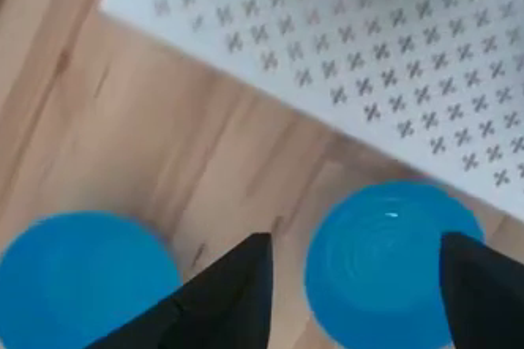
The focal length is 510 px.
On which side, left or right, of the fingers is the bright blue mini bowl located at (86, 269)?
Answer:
left
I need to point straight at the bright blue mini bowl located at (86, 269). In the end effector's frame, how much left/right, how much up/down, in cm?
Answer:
16.8 cm left, 12.8 cm down
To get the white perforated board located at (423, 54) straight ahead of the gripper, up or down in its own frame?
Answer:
up
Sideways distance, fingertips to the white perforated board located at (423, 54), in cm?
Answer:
3.6 cm right
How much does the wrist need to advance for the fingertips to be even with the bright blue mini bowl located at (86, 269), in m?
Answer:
approximately 0.209 m
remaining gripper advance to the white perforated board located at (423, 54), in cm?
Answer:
approximately 12.5 cm
